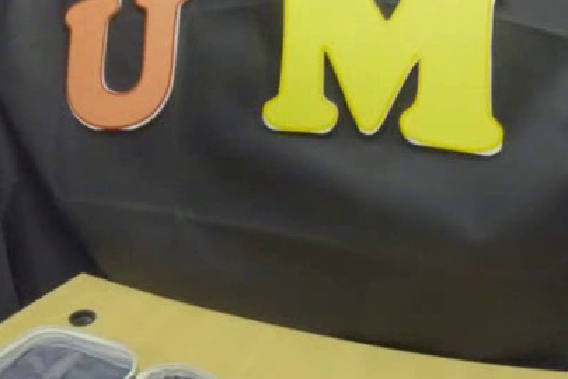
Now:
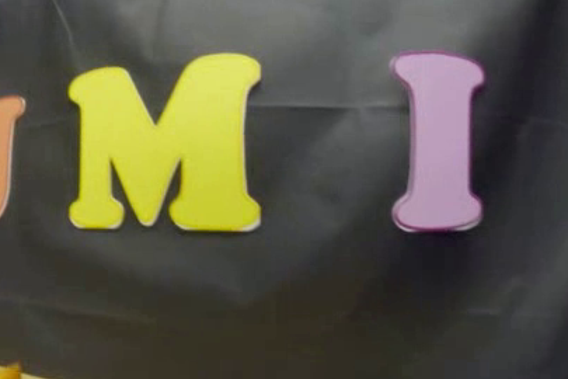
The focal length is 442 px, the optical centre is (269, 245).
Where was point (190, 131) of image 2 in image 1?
[429, 31]
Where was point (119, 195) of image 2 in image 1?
[334, 95]
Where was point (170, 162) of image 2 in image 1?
[404, 63]
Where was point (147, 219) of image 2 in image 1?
[369, 127]
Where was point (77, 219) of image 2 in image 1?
[273, 120]
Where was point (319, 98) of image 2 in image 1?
[561, 28]
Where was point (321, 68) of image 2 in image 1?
out of view
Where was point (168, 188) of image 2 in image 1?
[400, 94]
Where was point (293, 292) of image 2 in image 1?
[514, 233]
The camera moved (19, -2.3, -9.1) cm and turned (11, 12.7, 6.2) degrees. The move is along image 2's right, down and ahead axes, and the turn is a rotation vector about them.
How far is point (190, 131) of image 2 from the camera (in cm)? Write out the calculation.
Same point in image 1: (429, 31)
Lens distortion: too large to triangulate
Depth ≈ 71.4 cm
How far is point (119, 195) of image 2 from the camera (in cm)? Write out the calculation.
Same point in image 1: (334, 95)
Lens distortion: too large to triangulate
Depth ≈ 74.9 cm
